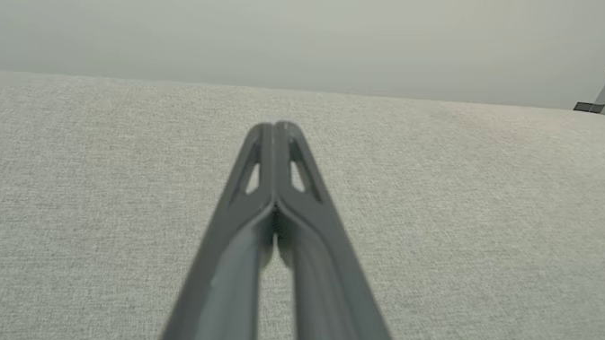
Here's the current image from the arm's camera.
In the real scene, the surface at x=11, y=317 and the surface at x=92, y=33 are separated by 52.2 centimetres, point to point.
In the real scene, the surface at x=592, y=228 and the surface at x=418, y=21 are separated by 42.6 centimetres, point to point.
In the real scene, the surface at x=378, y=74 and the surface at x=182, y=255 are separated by 56.4 centimetres, point to point.
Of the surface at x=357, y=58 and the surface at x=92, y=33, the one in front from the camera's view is the surface at x=92, y=33.
